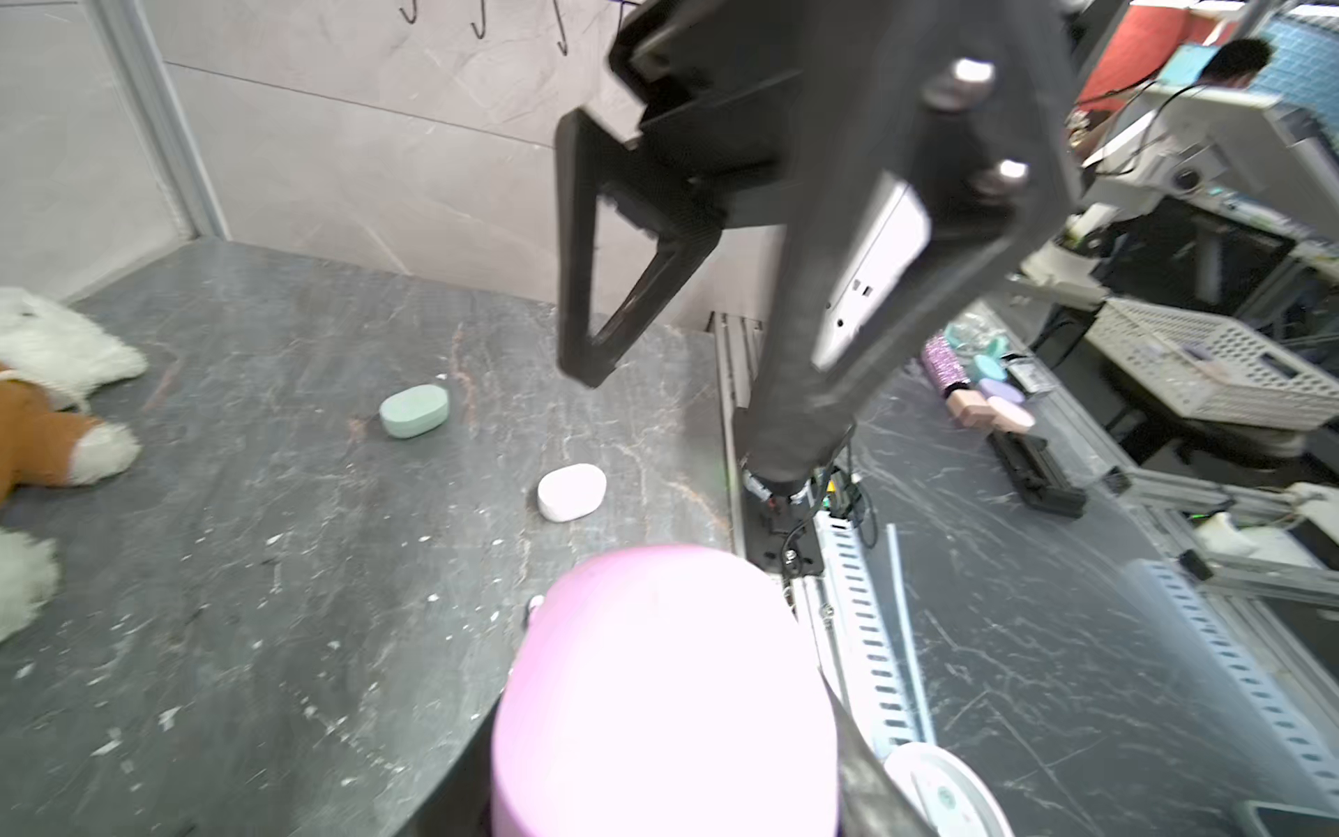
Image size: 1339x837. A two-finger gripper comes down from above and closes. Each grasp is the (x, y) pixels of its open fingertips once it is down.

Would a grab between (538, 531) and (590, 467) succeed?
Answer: Yes

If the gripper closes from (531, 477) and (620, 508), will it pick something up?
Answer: Yes

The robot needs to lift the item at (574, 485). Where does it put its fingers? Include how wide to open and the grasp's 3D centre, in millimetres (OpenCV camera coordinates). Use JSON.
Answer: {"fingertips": [[530, 510], [612, 491]], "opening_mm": 76, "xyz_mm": [-88, 88, 428]}

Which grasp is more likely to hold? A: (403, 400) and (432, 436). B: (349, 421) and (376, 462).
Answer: A

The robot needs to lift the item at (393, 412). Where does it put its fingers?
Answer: [[374, 430], [456, 406]]

